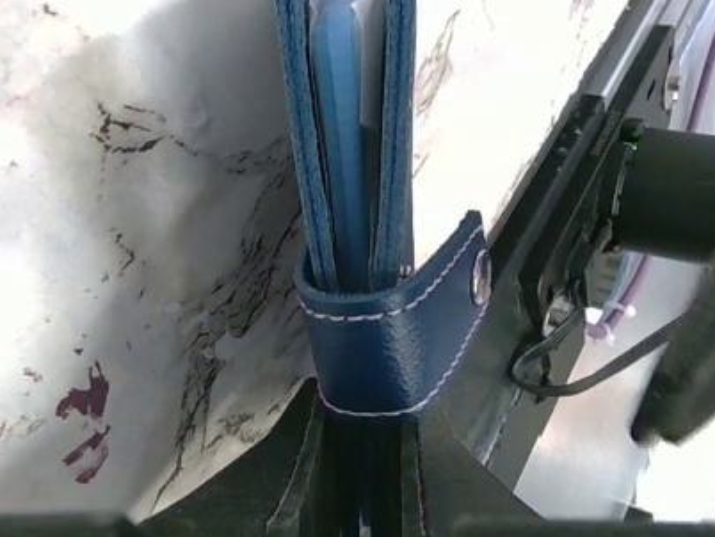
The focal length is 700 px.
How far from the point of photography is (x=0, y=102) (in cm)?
10.1

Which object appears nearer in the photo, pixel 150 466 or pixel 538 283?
pixel 150 466

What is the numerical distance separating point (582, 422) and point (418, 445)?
0.372 m

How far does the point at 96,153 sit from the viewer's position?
114 mm

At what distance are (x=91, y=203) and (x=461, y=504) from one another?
0.076m

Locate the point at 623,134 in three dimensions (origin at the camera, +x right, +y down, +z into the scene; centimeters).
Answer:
(12.9, -6.5, 33.3)

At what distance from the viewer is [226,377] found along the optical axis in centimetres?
15.1

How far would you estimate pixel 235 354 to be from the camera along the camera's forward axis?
15.2 cm

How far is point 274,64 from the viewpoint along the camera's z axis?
0.144 meters

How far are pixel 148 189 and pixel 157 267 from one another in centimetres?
1.4

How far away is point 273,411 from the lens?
0.550 ft

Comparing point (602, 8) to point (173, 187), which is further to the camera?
point (602, 8)

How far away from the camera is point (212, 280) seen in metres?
0.142

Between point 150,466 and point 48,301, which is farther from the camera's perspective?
point 150,466

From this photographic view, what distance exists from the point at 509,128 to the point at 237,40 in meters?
0.136

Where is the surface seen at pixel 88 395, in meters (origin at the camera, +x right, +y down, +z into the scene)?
(-0.047, 0.022, 0.122)

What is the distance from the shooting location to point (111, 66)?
0.372 ft

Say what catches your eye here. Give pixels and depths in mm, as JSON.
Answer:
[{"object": "card holder", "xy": [354, 139], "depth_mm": 95}]
